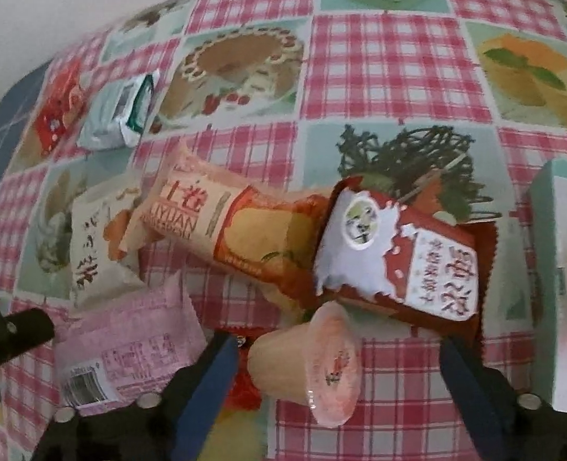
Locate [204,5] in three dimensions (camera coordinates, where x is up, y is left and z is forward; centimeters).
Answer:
(22.3, 8.9, 26.0)

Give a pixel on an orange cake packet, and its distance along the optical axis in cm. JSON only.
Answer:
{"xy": [236, 224], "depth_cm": 12.9}

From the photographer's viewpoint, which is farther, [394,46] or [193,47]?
[193,47]

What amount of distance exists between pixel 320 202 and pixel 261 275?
0.132 feet

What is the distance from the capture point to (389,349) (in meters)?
0.127

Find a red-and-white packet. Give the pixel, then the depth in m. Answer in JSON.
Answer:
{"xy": [399, 266], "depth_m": 0.108}

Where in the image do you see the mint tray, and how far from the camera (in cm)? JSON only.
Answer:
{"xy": [541, 193], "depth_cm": 11.8}

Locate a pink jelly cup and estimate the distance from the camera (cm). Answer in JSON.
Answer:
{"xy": [315, 364], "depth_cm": 10.0}

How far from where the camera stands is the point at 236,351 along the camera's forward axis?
0.102 meters

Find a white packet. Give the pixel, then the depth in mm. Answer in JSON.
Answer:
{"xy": [95, 245], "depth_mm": 165}

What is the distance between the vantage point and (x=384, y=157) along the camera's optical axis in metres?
0.165

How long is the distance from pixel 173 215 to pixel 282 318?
6.7cm

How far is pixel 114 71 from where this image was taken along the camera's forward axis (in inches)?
10.57

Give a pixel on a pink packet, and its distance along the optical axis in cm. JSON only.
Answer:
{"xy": [137, 345], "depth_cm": 11.9}

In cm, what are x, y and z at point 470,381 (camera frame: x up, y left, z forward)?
(-4.2, -5.1, 7.2)

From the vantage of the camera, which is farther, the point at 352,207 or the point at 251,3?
the point at 251,3

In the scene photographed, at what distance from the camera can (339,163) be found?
6.69 inches

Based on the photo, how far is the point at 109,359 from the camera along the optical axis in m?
0.117

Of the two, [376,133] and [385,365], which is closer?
[385,365]

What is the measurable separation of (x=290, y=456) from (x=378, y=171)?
146 mm

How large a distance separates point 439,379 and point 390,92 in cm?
16.5

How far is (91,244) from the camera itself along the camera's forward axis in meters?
0.166

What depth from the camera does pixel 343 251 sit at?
0.352 feet
